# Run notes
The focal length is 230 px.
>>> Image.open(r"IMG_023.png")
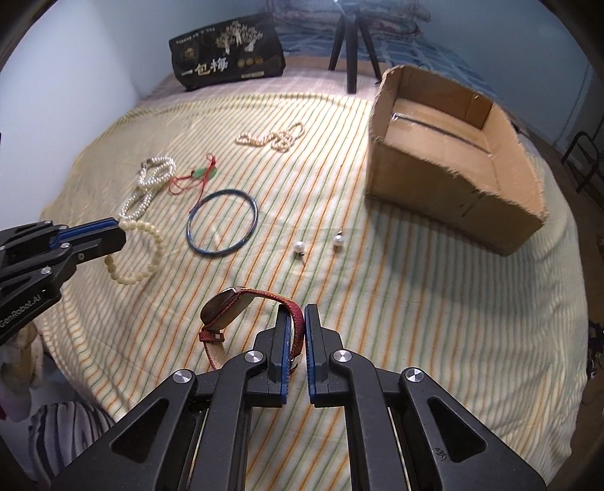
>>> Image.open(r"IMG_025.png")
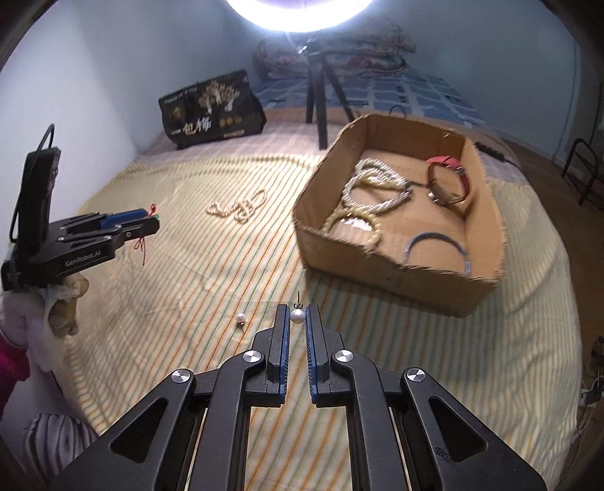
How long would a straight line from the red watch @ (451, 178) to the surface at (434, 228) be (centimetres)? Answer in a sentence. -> The red watch @ (451, 178) and the surface at (434, 228) are 11.9 cm apart.
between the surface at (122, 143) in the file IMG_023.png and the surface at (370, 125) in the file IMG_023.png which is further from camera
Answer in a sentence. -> Between the surface at (122, 143) in the file IMG_023.png and the surface at (370, 125) in the file IMG_023.png, the object deeper in the scene is the surface at (122, 143) in the file IMG_023.png.
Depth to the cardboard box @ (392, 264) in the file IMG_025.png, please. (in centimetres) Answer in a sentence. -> The camera is separated from the cardboard box @ (392, 264) in the file IMG_025.png by 14.0 cm.
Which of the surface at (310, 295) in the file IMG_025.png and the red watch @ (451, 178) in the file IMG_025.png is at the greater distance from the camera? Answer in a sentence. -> Between the surface at (310, 295) in the file IMG_025.png and the red watch @ (451, 178) in the file IMG_025.png, the one lying at greater depth is the red watch @ (451, 178) in the file IMG_025.png.
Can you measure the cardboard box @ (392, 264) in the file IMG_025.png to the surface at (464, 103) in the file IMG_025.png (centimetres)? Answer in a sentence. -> Between the cardboard box @ (392, 264) in the file IMG_025.png and the surface at (464, 103) in the file IMG_025.png, the distance is 94.8 cm.
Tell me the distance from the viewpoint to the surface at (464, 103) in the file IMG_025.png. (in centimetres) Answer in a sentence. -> By my estimate, the surface at (464, 103) in the file IMG_025.png is 59.0 cm from the camera.
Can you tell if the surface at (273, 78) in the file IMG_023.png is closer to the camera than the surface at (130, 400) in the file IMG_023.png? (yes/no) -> No.
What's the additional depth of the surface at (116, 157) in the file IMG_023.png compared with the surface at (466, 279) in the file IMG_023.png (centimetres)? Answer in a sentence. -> Behind the surface at (466, 279) in the file IMG_023.png, at a greater camera distance, sits the surface at (116, 157) in the file IMG_023.png, by 13.9 cm.
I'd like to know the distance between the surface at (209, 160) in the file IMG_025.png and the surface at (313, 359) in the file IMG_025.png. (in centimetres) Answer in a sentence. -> The Euclidean distance from the surface at (209, 160) in the file IMG_025.png to the surface at (313, 359) in the file IMG_025.png measures 40.9 cm.
